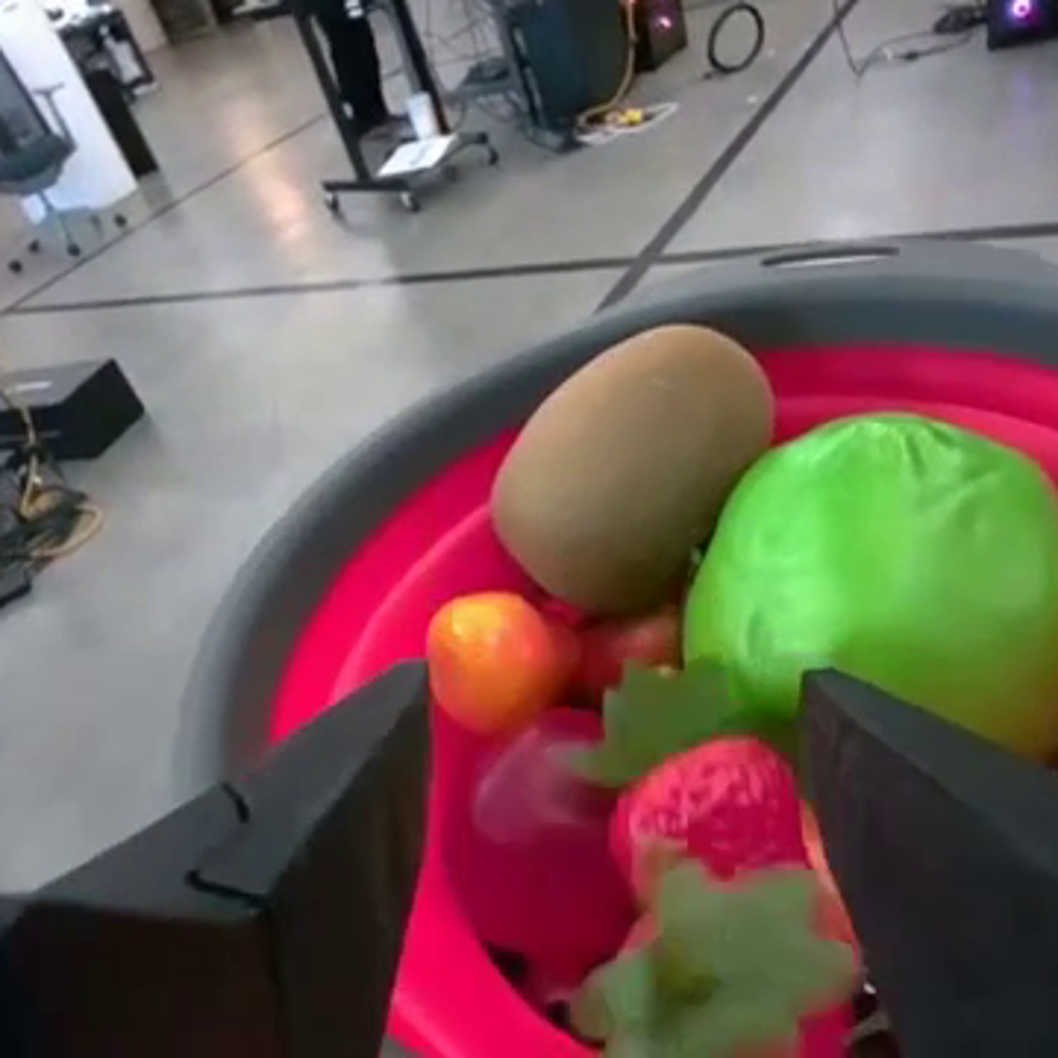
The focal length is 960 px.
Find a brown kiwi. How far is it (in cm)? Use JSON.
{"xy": [630, 456], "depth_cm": 20.0}
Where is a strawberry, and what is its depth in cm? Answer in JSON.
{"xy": [715, 824], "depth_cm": 14.3}
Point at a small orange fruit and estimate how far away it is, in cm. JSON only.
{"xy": [501, 659], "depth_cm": 19.7}
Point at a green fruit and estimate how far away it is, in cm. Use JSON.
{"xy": [909, 574], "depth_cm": 15.7}
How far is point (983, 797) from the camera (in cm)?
7.3
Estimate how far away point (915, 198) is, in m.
2.649
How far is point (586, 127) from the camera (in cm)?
389.6
